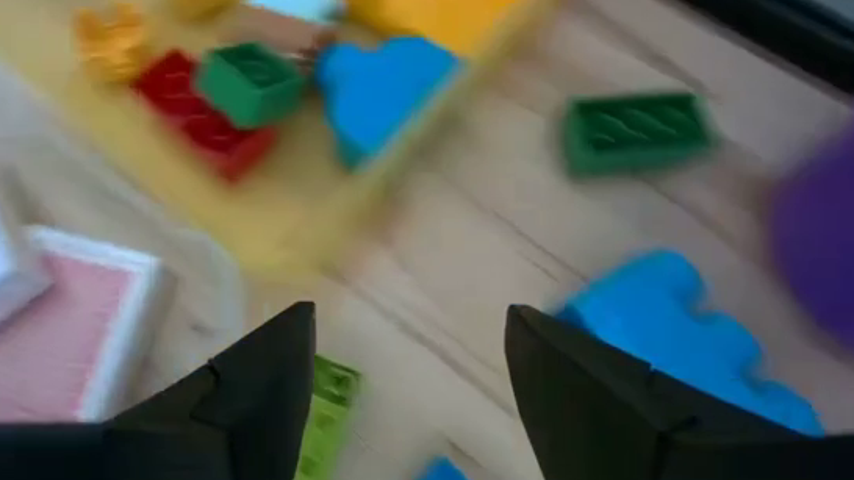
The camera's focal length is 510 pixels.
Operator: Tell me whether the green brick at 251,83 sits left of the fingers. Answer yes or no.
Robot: yes
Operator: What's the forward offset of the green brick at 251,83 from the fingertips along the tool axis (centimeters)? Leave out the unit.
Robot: 12.8
